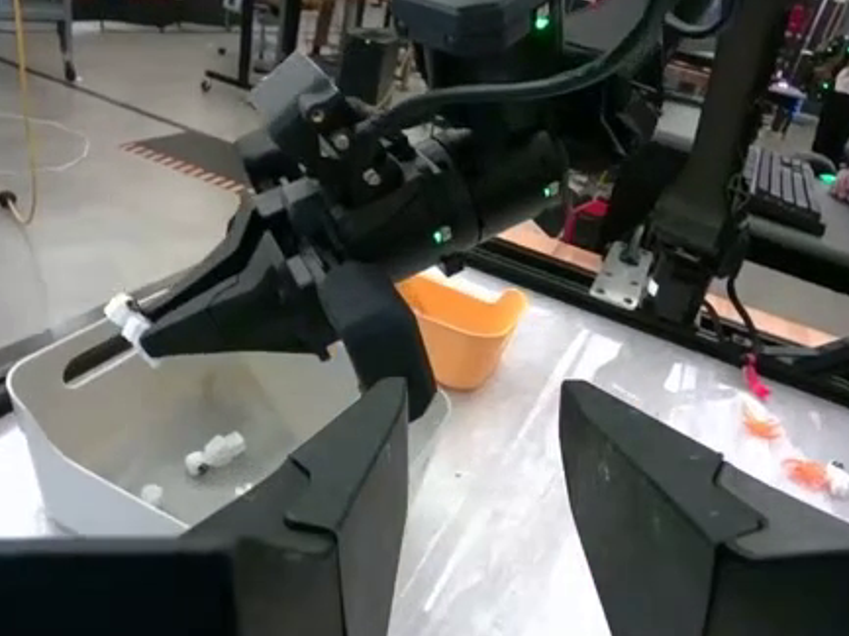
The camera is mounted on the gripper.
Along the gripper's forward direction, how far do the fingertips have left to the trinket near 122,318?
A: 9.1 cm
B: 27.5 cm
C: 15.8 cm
C: 15.8 cm
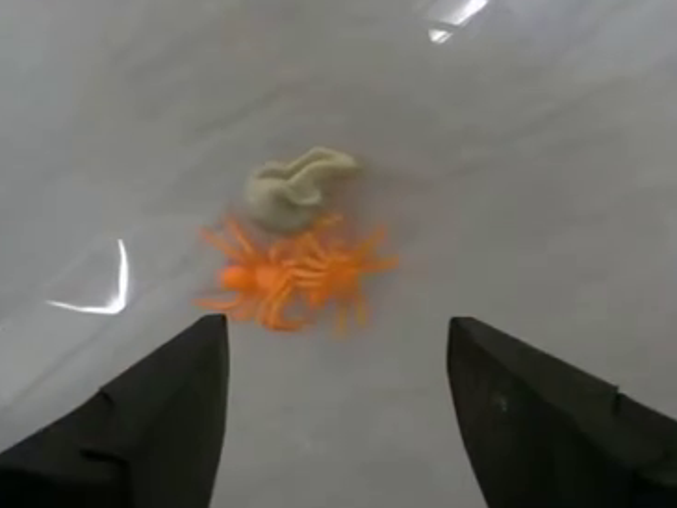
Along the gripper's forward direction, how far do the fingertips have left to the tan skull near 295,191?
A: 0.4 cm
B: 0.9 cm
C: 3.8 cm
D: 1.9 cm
C: 3.8 cm
